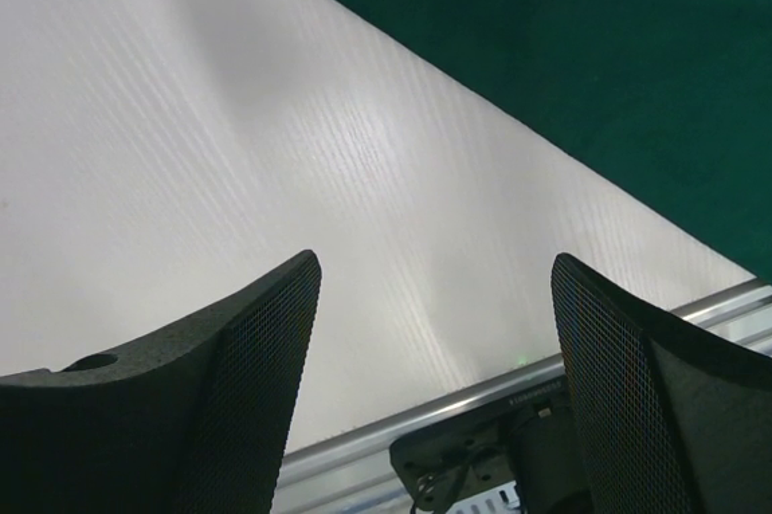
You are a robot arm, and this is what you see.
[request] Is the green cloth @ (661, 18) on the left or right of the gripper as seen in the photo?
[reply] right
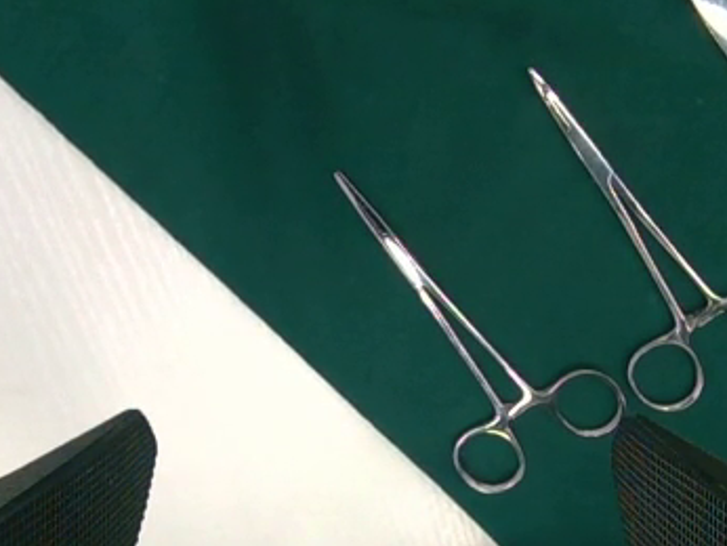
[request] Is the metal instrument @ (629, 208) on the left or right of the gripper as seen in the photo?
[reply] right
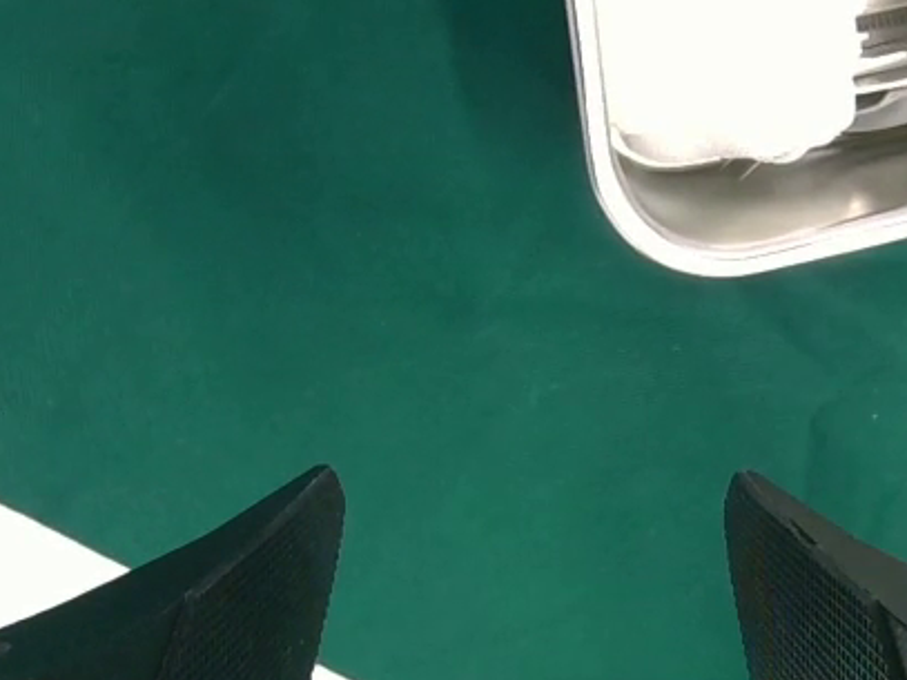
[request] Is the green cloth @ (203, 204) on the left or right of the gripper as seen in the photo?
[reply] left
